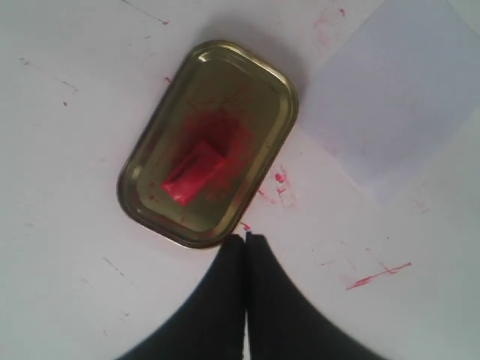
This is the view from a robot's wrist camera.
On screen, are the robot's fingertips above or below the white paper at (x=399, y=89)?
The robot's fingertips appear below the white paper at (x=399, y=89) in the photo.

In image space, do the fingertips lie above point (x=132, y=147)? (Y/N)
N.

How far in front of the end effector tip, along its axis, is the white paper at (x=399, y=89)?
17.0 centimetres or so.

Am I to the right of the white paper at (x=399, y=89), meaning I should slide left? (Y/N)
N

